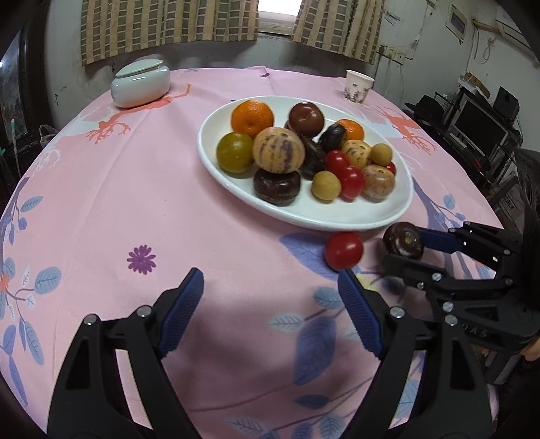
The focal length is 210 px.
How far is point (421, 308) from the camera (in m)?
0.137
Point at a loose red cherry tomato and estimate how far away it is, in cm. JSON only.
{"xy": [343, 251], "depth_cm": 14.2}
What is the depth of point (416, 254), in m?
0.134
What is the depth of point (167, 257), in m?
0.143
